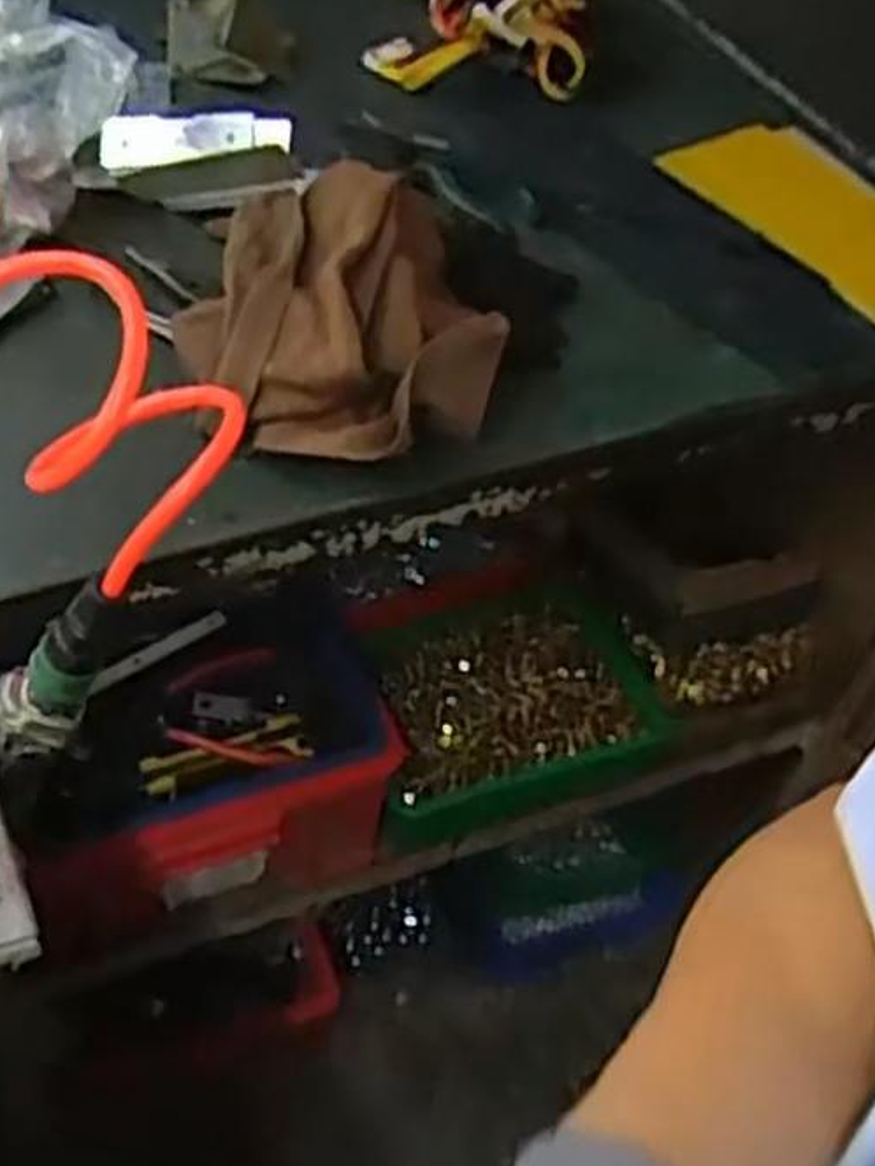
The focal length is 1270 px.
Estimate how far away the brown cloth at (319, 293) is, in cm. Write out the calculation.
Edges: (172, 323), (509, 323)
Physical size ≈ 19.5 cm
Size in the image = 509 - 172 = 337 px
Depth = focal length × physical size / size in the image = 1270 × 19.5 / 337 = 73.5 cm
